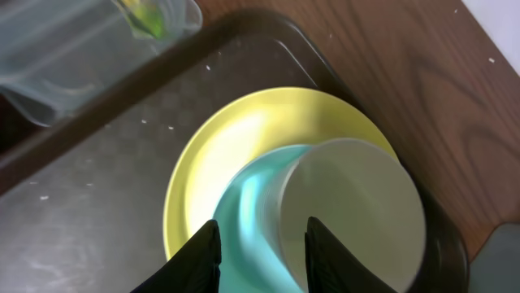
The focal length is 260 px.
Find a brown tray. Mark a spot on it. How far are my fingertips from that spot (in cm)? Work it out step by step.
Where the fingertips would meet: pixel (257, 242), depth ≈ 9.5 cm
Brown tray: pixel (252, 54), depth ≈ 21.6 cm
Ahead = object depth − fingertip depth = 21.6 − 9.5 = 12.1 cm
Right of the fingertips ≈ -0.4 cm
Down from the fingertips ≈ -10.9 cm
Total distance = √(ahead² + right² + down²) = √(12.1² + (-0.4)² + (-10.9)²) = 16.3 cm
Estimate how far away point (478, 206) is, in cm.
25.2
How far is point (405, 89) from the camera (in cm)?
24.9
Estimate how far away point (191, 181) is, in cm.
17.9
